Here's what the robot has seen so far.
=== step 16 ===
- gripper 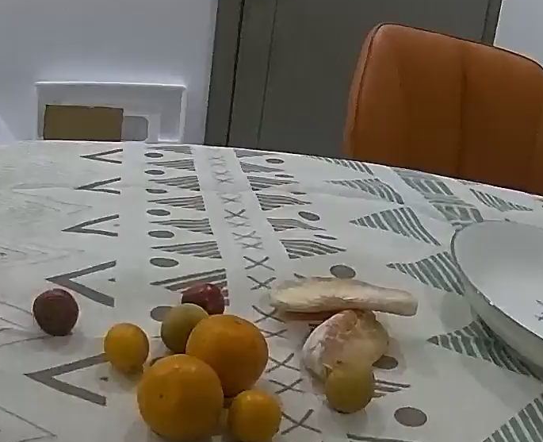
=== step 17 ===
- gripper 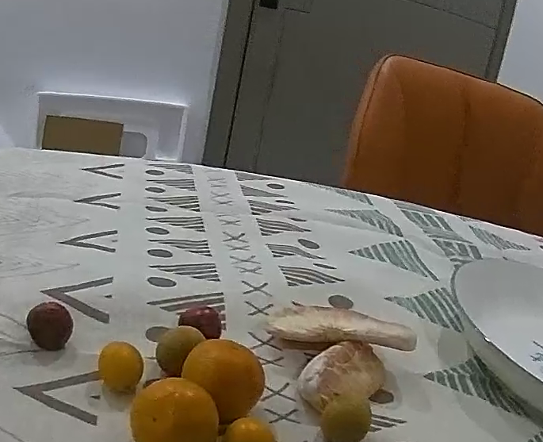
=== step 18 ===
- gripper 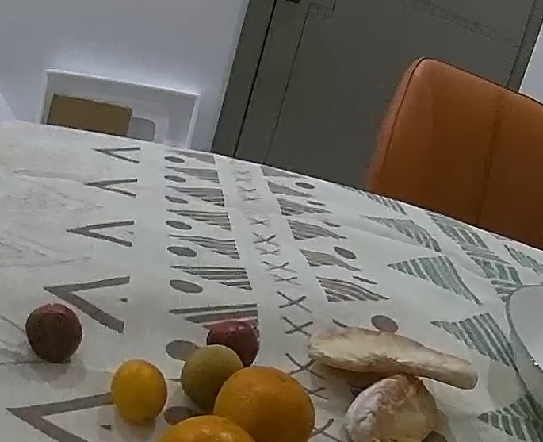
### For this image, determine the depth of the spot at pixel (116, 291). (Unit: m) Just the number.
0.30

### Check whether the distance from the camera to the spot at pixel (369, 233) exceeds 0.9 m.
No.

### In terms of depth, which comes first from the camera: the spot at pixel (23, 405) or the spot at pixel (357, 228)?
spot at pixel (23, 405)

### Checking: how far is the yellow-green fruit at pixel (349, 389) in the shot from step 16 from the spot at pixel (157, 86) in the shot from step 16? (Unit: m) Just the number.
1.61

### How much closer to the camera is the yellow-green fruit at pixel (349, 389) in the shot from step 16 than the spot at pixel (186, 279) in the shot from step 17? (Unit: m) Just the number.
0.10

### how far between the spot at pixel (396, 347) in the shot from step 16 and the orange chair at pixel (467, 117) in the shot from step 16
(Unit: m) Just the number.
0.70

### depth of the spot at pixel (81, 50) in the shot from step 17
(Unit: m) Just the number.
1.70

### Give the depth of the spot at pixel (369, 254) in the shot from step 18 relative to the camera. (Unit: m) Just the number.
0.46

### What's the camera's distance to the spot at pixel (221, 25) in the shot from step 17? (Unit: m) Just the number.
1.73

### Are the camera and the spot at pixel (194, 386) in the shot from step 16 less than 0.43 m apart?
Yes.

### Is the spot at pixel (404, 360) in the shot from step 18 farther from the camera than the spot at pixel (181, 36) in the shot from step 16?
No.

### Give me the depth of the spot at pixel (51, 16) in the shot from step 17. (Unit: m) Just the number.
1.64

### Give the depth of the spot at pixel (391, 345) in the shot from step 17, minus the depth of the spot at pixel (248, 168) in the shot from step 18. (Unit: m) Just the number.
-0.24

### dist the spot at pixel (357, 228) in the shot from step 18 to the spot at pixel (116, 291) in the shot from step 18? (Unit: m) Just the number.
0.25

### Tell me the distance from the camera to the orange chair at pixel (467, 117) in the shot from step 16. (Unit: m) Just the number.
0.95

